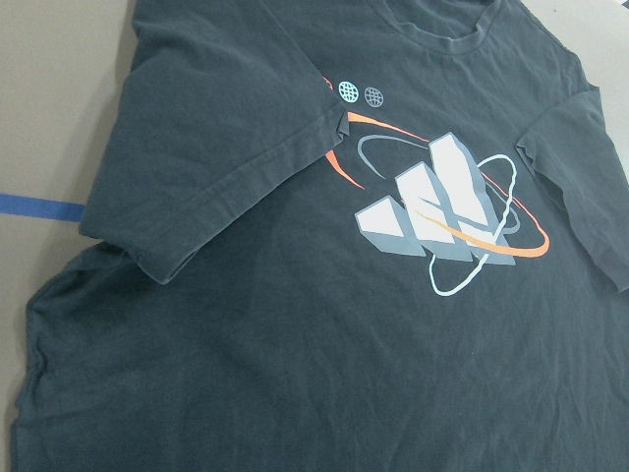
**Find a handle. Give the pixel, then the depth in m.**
Not in the image.

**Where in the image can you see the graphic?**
(443, 216)

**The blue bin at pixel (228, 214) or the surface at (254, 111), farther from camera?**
Not found.

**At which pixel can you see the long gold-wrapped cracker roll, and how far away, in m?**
Not in the image.

